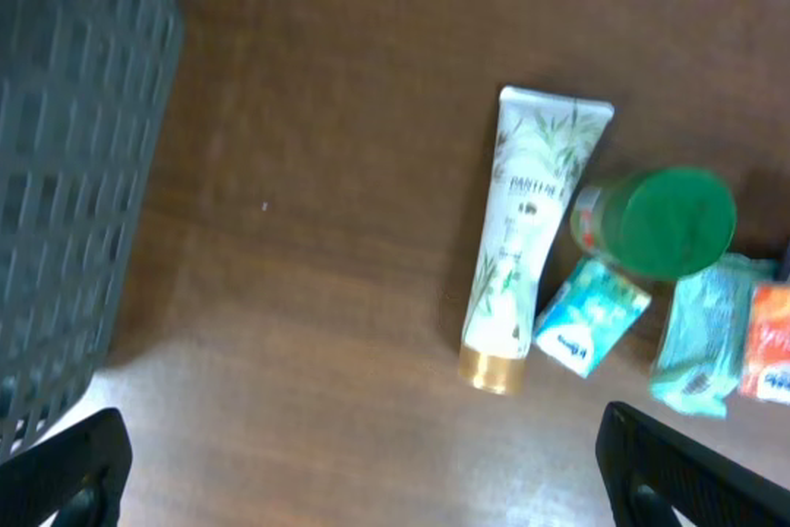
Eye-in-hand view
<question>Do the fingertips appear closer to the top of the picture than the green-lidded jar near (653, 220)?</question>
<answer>No.</answer>
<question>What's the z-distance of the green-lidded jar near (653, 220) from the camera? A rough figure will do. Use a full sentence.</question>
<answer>The estimated depth of the green-lidded jar near (653, 220) from the camera is 28 centimetres.</answer>
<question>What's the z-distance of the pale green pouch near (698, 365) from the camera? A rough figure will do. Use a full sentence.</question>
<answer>The estimated depth of the pale green pouch near (698, 365) from the camera is 33 centimetres.</answer>
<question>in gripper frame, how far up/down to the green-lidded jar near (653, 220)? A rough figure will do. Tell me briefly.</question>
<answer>Shift 3 centimetres down.</answer>
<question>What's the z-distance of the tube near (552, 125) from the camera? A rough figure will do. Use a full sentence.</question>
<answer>The estimated depth of the tube near (552, 125) from the camera is 33 centimetres.</answer>
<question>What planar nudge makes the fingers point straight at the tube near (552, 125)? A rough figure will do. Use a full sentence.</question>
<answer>You point straight at the tube near (552, 125) after moving 13 centimetres to the right and 1 centimetre up.</answer>
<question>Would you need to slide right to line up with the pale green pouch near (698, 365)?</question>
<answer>Yes.</answer>
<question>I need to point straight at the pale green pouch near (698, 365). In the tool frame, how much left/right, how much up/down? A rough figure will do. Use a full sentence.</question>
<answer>It's 24 centimetres to the right and 14 centimetres down in the gripper's frame.</answer>
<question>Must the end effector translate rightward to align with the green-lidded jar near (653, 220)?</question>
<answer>Yes.</answer>
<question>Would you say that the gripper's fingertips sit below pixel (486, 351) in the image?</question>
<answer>Yes.</answer>
